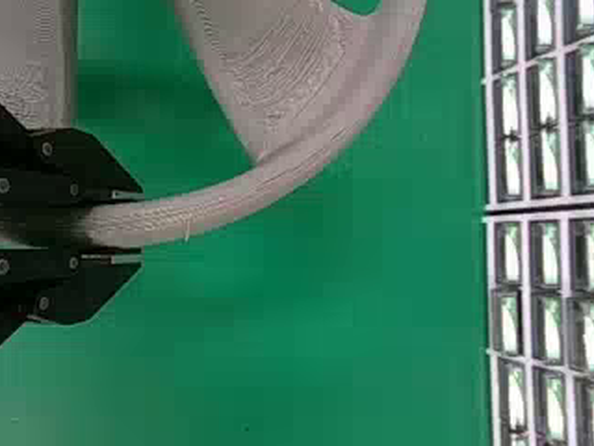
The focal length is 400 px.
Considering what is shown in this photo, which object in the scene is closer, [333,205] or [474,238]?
[333,205]

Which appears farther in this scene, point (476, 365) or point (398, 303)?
point (476, 365)

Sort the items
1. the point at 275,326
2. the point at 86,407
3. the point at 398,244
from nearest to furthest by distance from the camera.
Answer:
the point at 86,407 → the point at 275,326 → the point at 398,244

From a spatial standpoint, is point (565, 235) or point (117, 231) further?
point (565, 235)

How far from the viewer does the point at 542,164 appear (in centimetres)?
43.4

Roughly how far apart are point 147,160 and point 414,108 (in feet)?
0.964

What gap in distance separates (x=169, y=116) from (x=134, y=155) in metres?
0.045

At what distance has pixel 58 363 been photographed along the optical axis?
30.2 cm

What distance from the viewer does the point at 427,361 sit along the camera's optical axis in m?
0.444

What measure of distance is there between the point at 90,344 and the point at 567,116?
50.0 cm

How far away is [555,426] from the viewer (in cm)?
41.0

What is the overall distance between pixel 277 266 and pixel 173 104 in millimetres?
171

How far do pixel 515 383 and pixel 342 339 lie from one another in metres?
0.219

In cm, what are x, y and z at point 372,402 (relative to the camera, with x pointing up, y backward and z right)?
(-18.5, -41.0, 7.8)

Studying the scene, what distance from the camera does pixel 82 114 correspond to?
0.326m

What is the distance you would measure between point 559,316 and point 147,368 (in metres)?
0.402

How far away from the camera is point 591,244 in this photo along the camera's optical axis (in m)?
0.384

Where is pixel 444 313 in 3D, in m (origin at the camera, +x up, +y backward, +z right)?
(-0.104, -0.458, 0.170)

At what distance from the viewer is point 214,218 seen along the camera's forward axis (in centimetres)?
13.6

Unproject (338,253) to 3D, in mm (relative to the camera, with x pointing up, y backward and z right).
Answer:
(-31, -406, 42)

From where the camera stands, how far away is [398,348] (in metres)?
0.428

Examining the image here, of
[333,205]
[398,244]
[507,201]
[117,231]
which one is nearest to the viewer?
[117,231]

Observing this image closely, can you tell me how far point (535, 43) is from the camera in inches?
17.51
